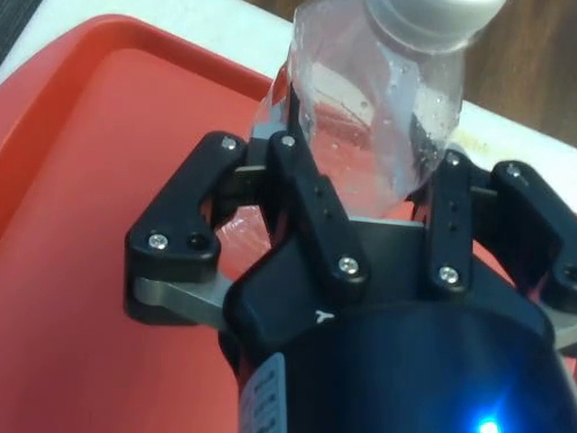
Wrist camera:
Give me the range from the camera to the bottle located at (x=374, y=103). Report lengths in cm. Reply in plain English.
The distance between the lens and the bottle located at (x=374, y=103) is 19.3 cm.
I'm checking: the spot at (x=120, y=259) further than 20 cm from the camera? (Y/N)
Y
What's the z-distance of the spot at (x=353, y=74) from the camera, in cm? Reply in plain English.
Looking through the camera, the spot at (x=353, y=74) is about 19.4 cm away.
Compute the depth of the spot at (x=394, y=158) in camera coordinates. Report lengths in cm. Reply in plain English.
The spot at (x=394, y=158) appears at a camera distance of 19.5 cm.
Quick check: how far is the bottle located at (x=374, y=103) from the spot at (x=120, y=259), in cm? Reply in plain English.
In the real scene, the bottle located at (x=374, y=103) and the spot at (x=120, y=259) are separated by 21.8 cm, point to point.
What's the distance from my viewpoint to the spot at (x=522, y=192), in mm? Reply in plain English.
The spot at (x=522, y=192) has a depth from the camera of 183 mm.
